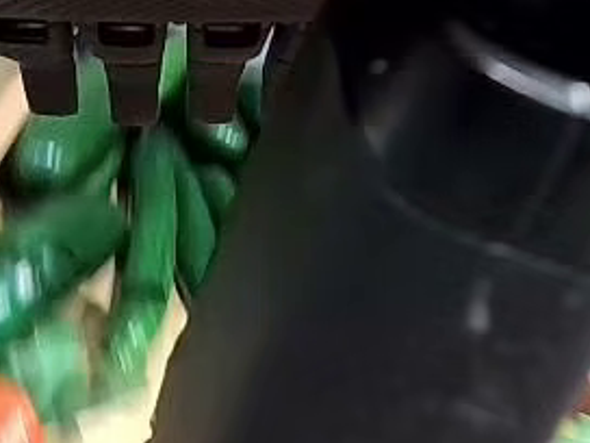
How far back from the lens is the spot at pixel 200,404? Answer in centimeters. About 6.5 centimeters.
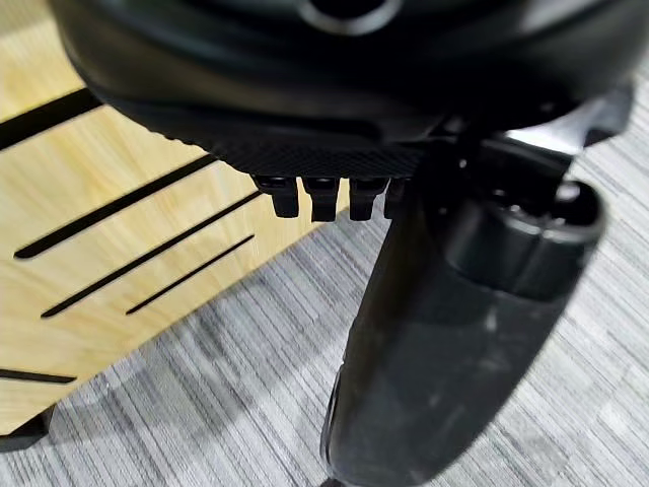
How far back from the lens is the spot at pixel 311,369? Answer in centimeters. About 58.7 centimeters.
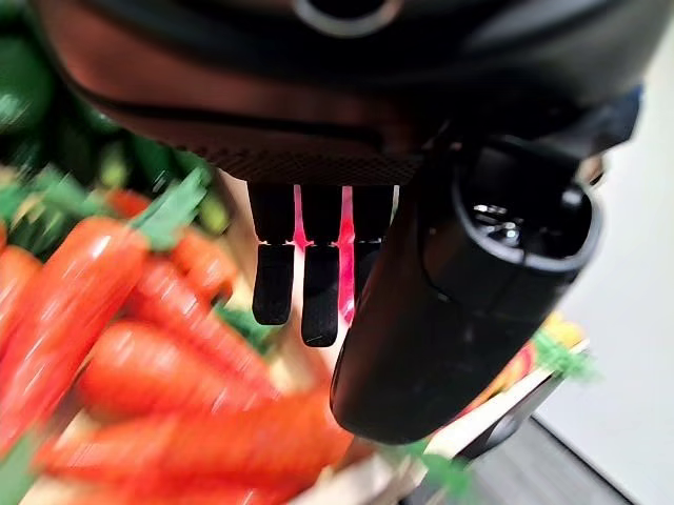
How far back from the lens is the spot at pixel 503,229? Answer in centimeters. About 5.0 centimeters.
